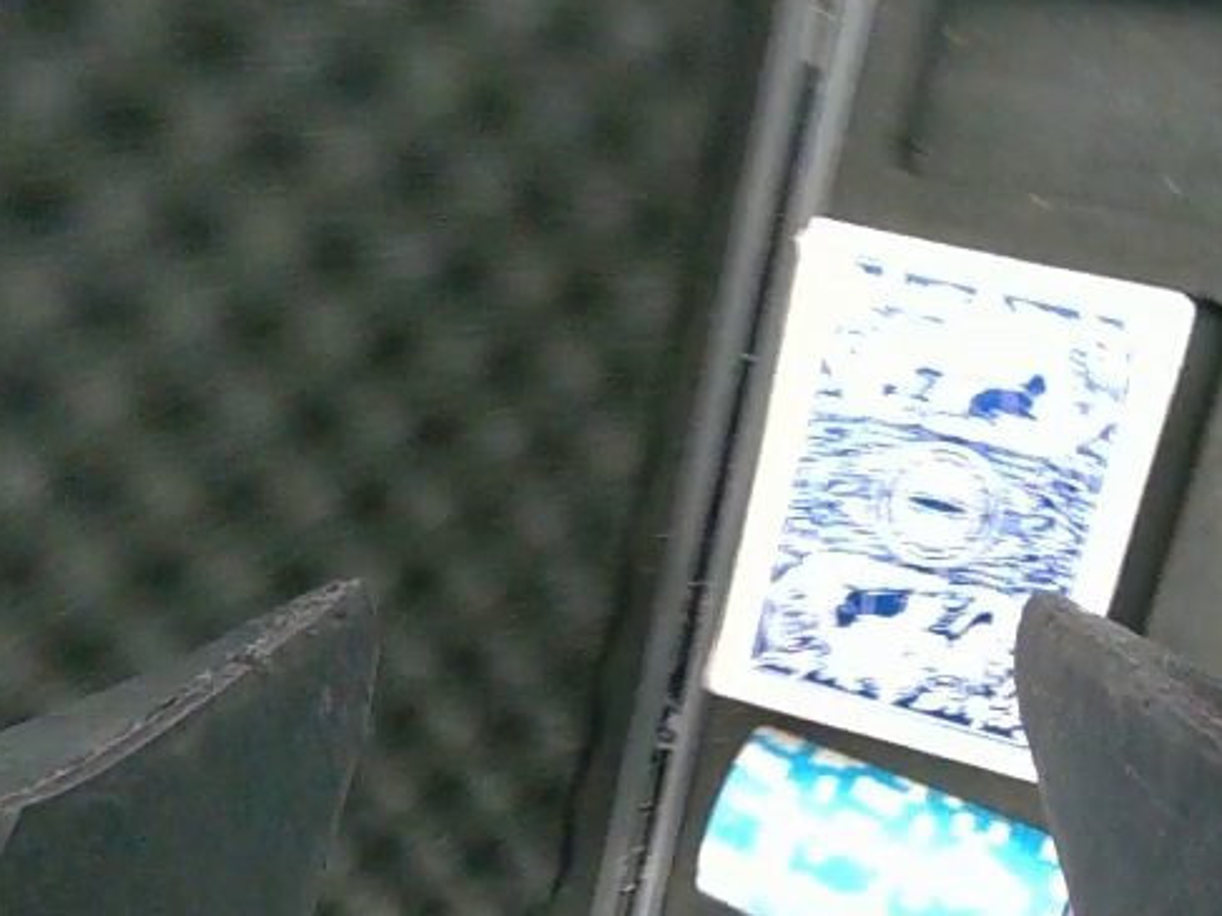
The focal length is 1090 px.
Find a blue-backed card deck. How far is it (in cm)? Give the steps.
Location: (974, 375)
Edge pixels: (898, 741), (1001, 257)
Span in the image = √((1001 - 898)² + (741 - 257)²) = 495 px
True span ≈ 9.2 cm
Depth = focal length × true span / span in the image = 1090 × 9.2 / 495 = 20.3 cm
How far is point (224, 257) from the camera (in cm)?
19.4
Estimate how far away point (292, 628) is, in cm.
12.2
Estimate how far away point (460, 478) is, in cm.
22.2
